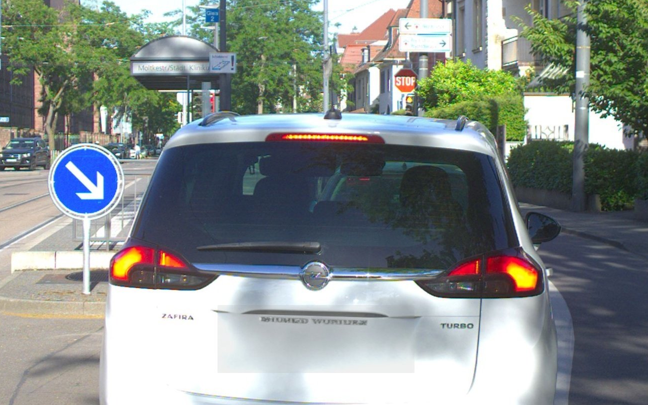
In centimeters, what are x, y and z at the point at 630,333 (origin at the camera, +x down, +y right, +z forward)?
(107, 252, 1416)

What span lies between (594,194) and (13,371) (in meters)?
24.5

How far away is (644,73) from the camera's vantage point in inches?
1364

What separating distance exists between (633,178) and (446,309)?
28.5m

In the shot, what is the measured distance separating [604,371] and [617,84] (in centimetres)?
2365

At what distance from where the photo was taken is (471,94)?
5774 centimetres

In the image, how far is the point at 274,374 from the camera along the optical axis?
246 inches

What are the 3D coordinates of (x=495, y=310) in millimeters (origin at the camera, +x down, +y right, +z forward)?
(389, 624, 6257)

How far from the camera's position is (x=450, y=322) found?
6216mm

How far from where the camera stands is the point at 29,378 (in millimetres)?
10912

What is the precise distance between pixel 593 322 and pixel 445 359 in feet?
29.1

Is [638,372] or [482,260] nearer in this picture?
[482,260]

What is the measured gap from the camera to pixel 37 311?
14.6 meters

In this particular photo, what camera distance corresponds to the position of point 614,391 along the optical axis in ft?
35.8

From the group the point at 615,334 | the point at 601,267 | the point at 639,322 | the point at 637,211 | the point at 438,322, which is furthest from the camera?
the point at 637,211

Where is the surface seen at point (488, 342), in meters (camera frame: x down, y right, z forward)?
(0.50, 0.60, 6.25)

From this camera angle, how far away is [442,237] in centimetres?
649

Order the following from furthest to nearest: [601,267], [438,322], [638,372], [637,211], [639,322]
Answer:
[637,211] → [601,267] → [639,322] → [638,372] → [438,322]

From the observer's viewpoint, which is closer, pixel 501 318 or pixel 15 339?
pixel 501 318

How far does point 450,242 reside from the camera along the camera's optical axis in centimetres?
620

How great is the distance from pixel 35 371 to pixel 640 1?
2478 centimetres

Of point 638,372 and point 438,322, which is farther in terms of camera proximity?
point 638,372

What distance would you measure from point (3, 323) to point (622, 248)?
1289 centimetres
